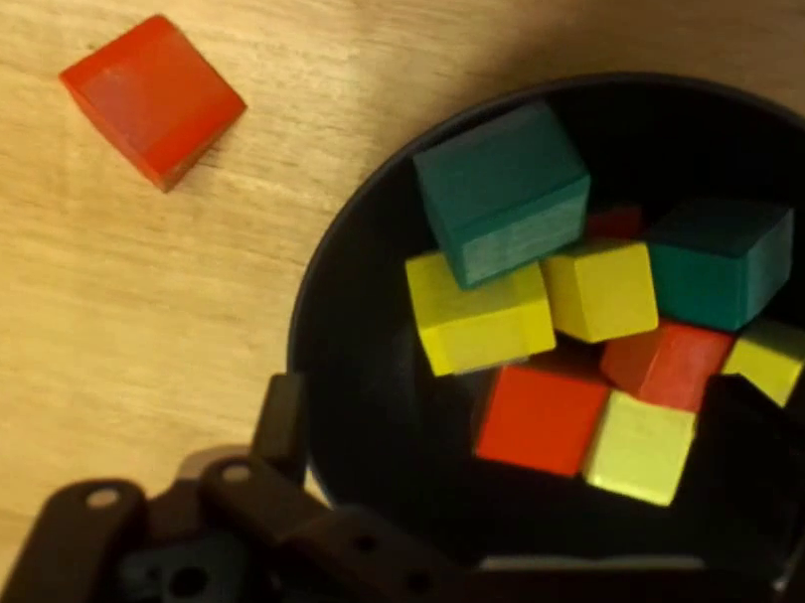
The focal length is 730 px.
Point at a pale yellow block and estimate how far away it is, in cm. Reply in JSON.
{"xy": [634, 466], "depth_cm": 23.8}
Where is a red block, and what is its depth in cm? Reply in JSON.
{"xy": [660, 364], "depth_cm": 22.5}
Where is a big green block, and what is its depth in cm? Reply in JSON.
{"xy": [506, 180], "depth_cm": 19.0}
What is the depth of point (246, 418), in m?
0.30
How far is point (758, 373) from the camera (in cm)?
21.2
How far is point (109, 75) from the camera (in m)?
0.22
